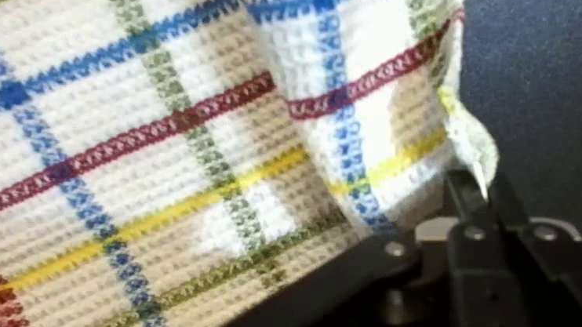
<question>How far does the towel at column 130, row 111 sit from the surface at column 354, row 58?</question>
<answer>75 millimetres</answer>
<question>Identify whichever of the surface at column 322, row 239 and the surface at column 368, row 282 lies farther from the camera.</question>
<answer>The surface at column 322, row 239</answer>
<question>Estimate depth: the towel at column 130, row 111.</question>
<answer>194 millimetres</answer>
